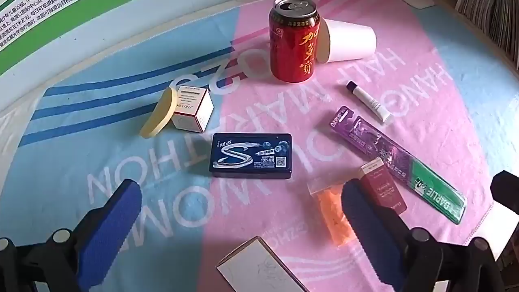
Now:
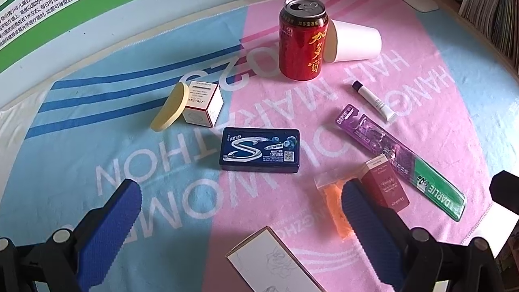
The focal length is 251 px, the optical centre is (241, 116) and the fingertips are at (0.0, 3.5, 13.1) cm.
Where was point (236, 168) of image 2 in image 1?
[227, 174]
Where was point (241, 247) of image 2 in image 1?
[232, 258]
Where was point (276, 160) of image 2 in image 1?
[268, 166]
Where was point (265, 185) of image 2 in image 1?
[257, 191]
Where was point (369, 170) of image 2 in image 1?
[364, 175]
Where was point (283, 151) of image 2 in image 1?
[275, 157]
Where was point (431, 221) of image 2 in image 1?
[431, 224]
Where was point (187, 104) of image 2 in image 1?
[176, 109]
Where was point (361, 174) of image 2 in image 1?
[356, 178]
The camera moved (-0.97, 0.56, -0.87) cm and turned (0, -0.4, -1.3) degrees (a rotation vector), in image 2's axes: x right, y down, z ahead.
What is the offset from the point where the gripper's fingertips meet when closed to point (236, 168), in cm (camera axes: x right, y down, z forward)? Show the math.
In image 1: (227, 174)
Lens distortion: small
With the camera's turn undone = (227, 174) rotated by (0, 0.4, 1.3) degrees = (227, 174)
Parallax in x = 227 - 236 = -9 px, too small to triangulate
Depth by eye ≈ 28.3 cm
Right of the camera = (x - centre x) × depth / focal length = (236 - 241) × 28.3 / 251 = -0.6 cm
Down from the camera = (y - centre y) × depth / focal length = (168 - 116) × 28.3 / 251 = 5.9 cm
Offset = (right, down, depth) - fingertips = (-0.6, 5.9, 28.3) - (0.0, 3.5, 13.1) = (-0.6, 2.4, 15.2) cm
Between the fingers? no
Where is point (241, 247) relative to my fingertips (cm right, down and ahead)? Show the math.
In image 1: (232, 258)
Lens distortion: too large to triangulate
Depth by eye ≈ 19.7 cm
Right of the camera ≈ 0.0 cm
Down from the camera ≈ 11.4 cm
Offset = (right, down, depth) - fingertips = (0.0, 11.4, 19.7) - (0.0, 3.5, 13.1) = (0.0, 7.9, 6.6) cm
Between the fingers? no
